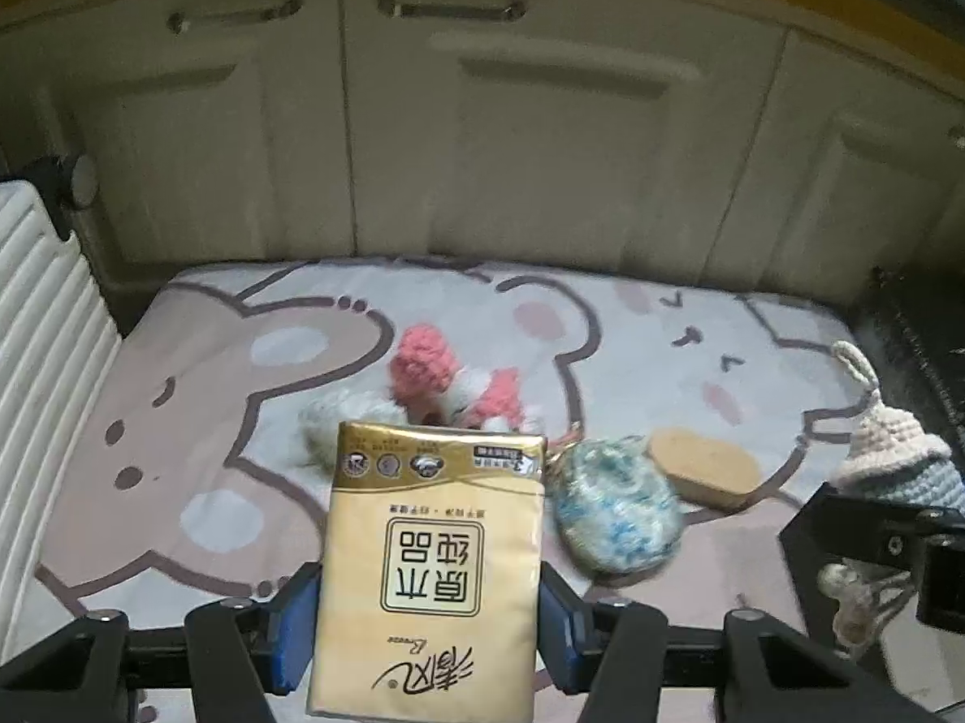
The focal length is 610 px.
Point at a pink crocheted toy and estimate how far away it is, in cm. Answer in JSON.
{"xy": [430, 383], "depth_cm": 40.9}
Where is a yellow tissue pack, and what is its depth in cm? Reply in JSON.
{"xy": [426, 629], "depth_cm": 12.3}
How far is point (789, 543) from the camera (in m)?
0.37
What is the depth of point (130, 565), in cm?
36.8
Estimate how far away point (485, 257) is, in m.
0.54
